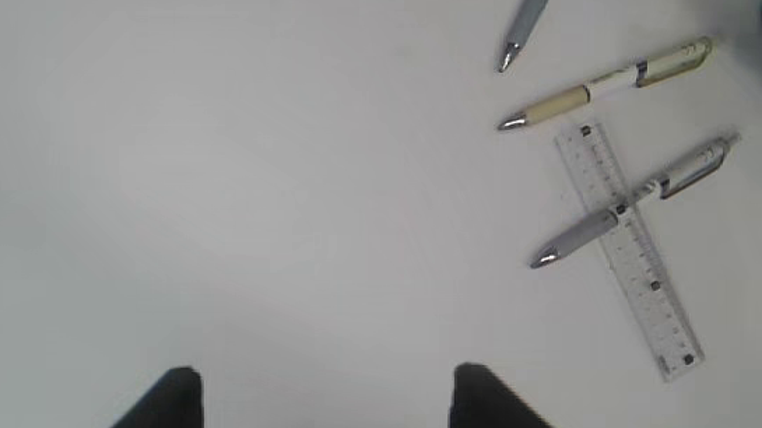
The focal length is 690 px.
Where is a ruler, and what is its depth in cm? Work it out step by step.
Pixel: (586, 151)
Opposite edges: (575, 126), (685, 371)
Span in pixels = √((685 - 575)² + (371 - 126)²) = 269 px
True span ≈ 15.7 cm
Depth = focal length · true span / span in pixels = 690 · 15.7 / 269 = 40.3 cm
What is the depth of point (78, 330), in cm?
37.0
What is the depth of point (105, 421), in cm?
36.9
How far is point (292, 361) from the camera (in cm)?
38.1
